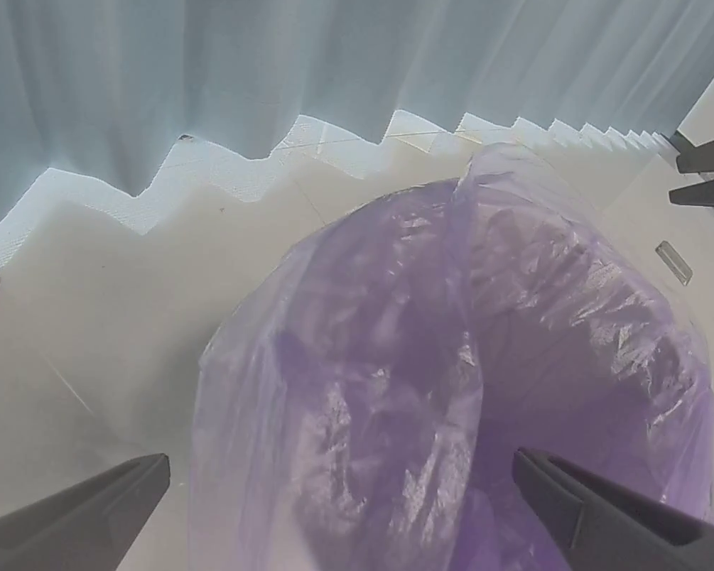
- In terms of distance from the camera, by what margin does the spot at (x=307, y=194) exceed the spot at (x=133, y=440) in mm? Roughly is fine.
- about 242 millimeters
- In terms of distance from the camera, by what margin does the spot at (x=218, y=159) exceed the spot at (x=122, y=288) in mm? Roughly is fine.
- about 158 millimeters
- In terms of distance from the camera, by what margin does the spot at (x=155, y=266) exceed the spot at (x=535, y=274) in mm? Roughly is fine.
- about 180 millimeters
- What's the depth of the spot at (x=603, y=268) in this frame in mm? Roughly is fine.
- about 192 millimeters
